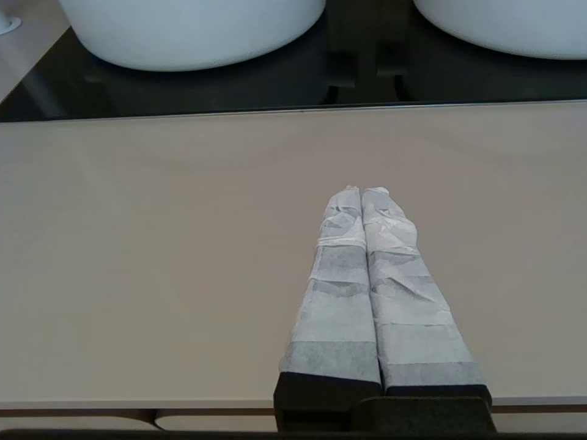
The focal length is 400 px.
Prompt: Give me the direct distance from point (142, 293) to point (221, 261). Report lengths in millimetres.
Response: 56mm

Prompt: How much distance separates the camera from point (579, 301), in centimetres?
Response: 24.0cm

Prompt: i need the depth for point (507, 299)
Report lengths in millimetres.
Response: 247mm

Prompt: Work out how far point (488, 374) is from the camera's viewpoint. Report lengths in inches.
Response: 8.5in

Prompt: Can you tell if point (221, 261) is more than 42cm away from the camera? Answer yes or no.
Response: No

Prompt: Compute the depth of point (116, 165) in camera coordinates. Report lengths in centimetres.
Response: 37.3cm

